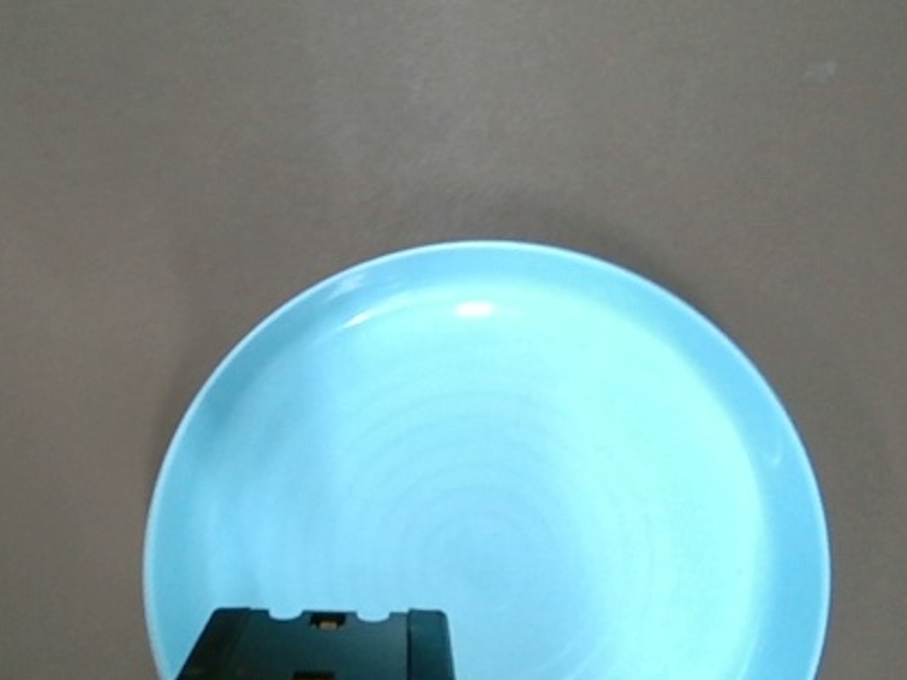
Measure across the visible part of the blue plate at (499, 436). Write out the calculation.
Physical span ≈ 18.1 cm
Edge pixels: (178, 429), (826, 556)
Span in pixels = √((826 - 178)² + (556 - 429)²) = 660 px
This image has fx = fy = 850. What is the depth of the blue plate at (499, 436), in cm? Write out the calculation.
Depth = focal length · physical span / span in pixels = 850 · 18.1 / 660 = 23.3 cm
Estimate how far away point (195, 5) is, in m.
0.245
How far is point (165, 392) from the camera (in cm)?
25.2
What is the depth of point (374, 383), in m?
0.244
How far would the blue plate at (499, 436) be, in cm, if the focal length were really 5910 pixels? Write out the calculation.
Depth = focal length · physical span / span in pixels = 5910 · 18.1 / 660 = 162.1 cm
